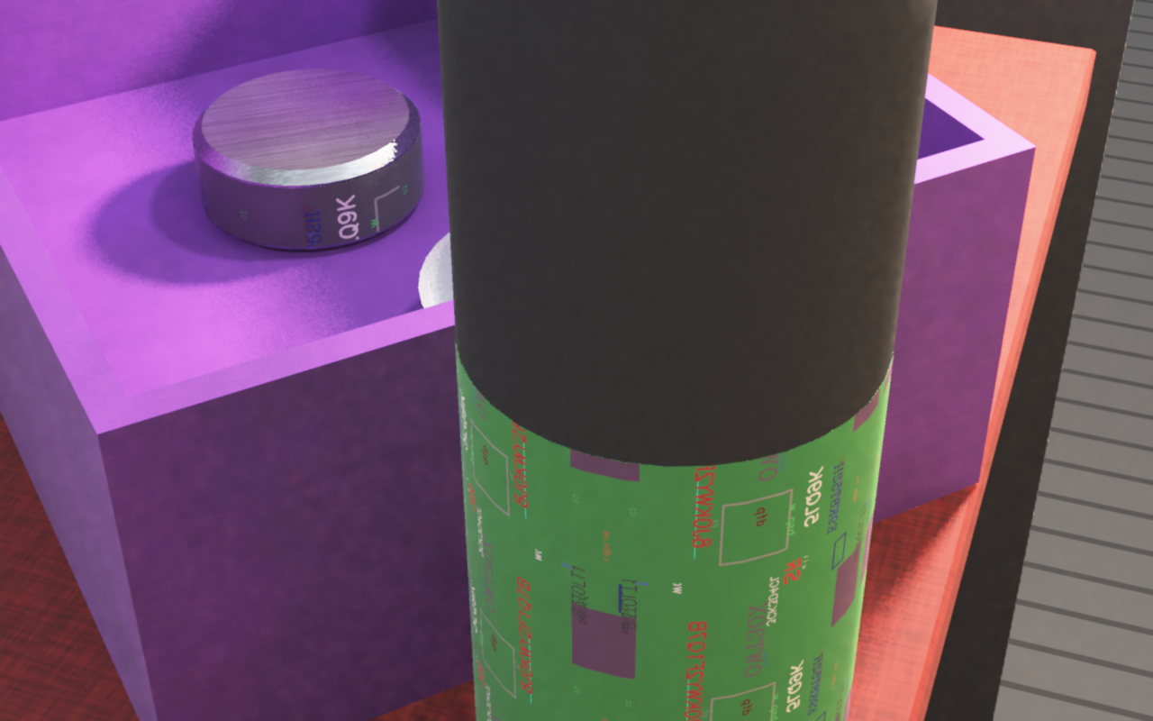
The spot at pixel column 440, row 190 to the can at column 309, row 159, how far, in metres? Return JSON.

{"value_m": 0.066}

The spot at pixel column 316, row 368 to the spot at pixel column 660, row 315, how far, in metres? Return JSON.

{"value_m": 0.127}

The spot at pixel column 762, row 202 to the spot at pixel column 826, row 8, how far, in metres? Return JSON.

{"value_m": 0.033}

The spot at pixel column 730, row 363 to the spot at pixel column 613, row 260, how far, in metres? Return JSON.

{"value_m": 0.029}

